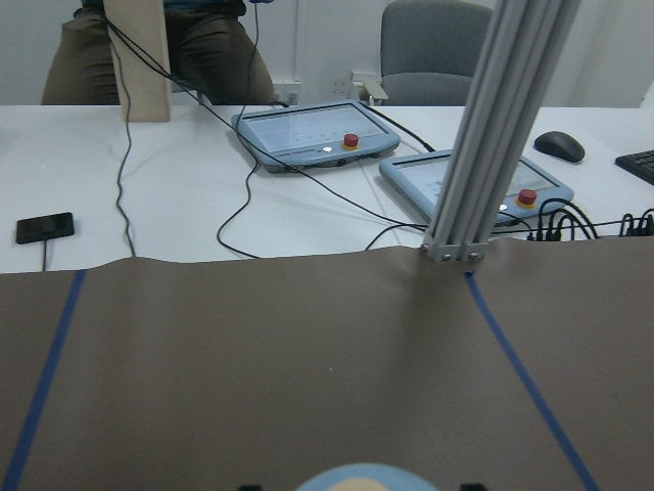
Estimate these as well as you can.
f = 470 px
In the real world, the longest dimension of the mouse at column 559, row 144 is about 0.10m.
Side to side, the width of the mouse at column 559, row 144 is about 0.06m.
From where the picture was taken, the keyboard at column 639, row 164 is about 0.98m away.
